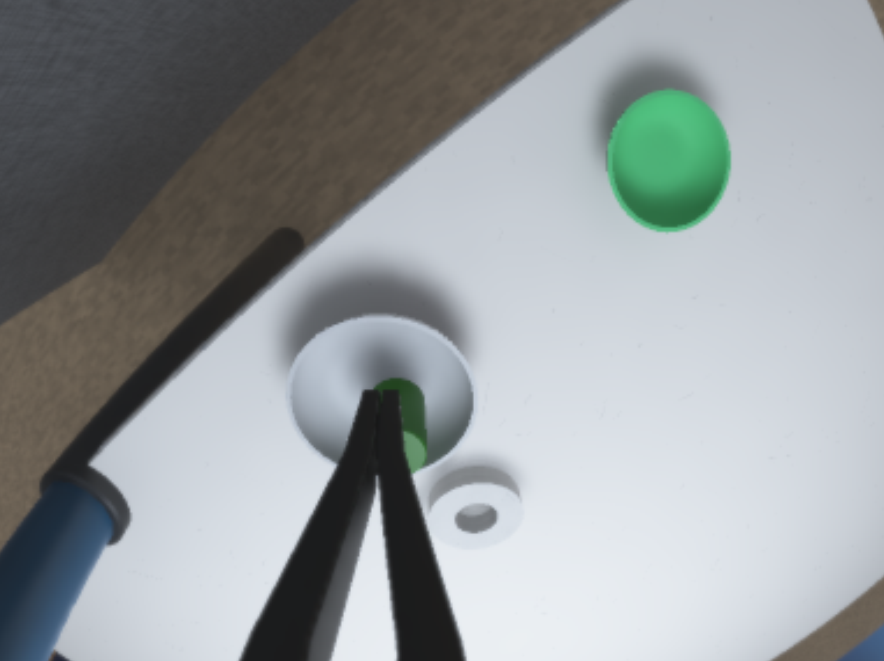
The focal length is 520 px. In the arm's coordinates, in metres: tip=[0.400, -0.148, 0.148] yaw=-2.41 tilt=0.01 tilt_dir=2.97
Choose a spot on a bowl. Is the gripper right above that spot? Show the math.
Bowl: pixel (370, 365)
Going straight down, the gripper lands at: (397, 242)
Error right in the image ≈ -0.019 m
Error up in the image ≈ -0.078 m
Image right, in the arm's axes = (cos(yaw), sin(yaw)) = (cos(-2.41), sin(-2.41)) = (-0.744, -0.668)
Image up, in the arm's axes = (-sin(yaw), cos(yaw)) = (0.668, -0.744)
Move = error right · image right + error up · image up = -0.019 · (-0.744, -0.668) + (-0.078) · (0.668, -0.744) = (-0.038, 0.071) m
Target = tip + move = (0.400, -0.148) + (-0.038, 0.071) = (0.362, -0.077) m
Distance to move = √((-0.038)² + 0.071²) = 0.081 m
Lined up (within 0.02 m)? 0.081 ≥ 0.02, so no
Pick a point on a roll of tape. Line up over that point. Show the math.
Roll of tape: pixel (474, 525)
Going straight down, the gripper lands at: (397, 242)
Error right in the image ≈ 0.051 m
Error up in the image ≈ -0.218 m
Image right, in the arm's axes = (cos(yaw), sin(yaw)) = (cos(-2.41), sin(-2.41)) = (-0.744, -0.668)
Image up, in the arm's axes = (-sin(yaw), cos(yaw)) = (0.668, -0.744)
Move = error right · image right + error up · image up = 0.051 · (-0.744, -0.668) + (-0.218) · (0.668, -0.744) = (-0.184, 0.128) m
Target = tip + move = (0.400, -0.148) + (-0.184, 0.128) = (0.216, -0.020) m
Distance to move = √((-0.184)² + 0.128²) = 0.224 m
Lined up before moving (within 0.02 m)? 0.224 ≥ 0.02, so no
